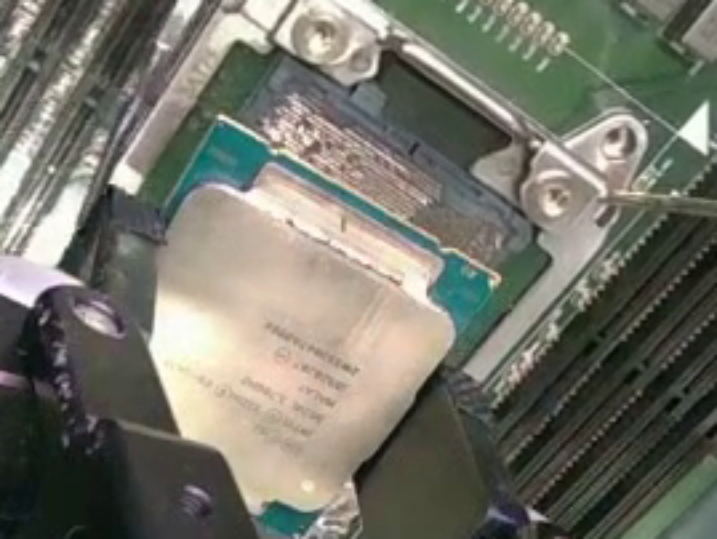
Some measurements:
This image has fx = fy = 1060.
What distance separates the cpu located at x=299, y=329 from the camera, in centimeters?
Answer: 14.6cm
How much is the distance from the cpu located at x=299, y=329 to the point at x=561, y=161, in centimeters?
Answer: 5.8cm
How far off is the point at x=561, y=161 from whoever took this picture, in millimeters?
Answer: 179mm
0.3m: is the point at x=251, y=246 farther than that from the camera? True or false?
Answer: false
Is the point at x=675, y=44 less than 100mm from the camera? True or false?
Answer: false
